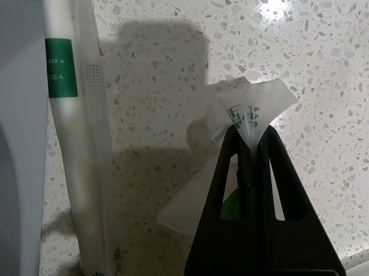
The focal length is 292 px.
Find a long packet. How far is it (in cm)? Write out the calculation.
Pixel: (74, 159)
Opposite edges: (57, 135), (109, 129)
Size in pixels = √((109 − 57)² + (135 − 129)²) = 52 px
Physical size ≈ 2.8 cm
Depth = focal length × physical size ÷ size in pixels = 292 × 2.8 ÷ 52 = 15.7 cm
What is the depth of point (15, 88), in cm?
37.5
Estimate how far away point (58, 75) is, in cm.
14.2
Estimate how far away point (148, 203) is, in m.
0.182
